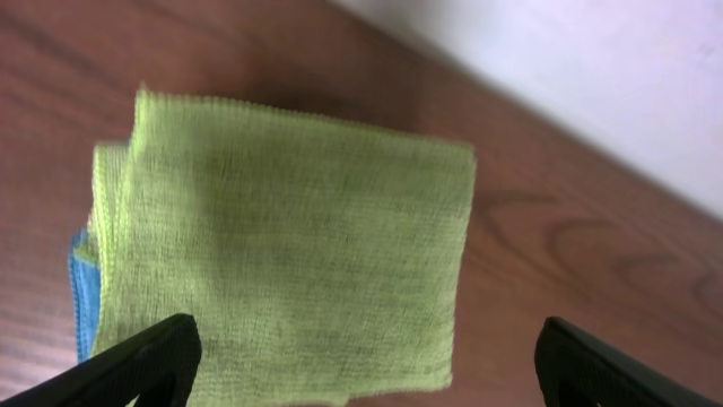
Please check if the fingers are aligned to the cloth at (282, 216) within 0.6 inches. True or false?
false

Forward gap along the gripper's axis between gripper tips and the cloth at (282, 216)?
6.3 centimeters

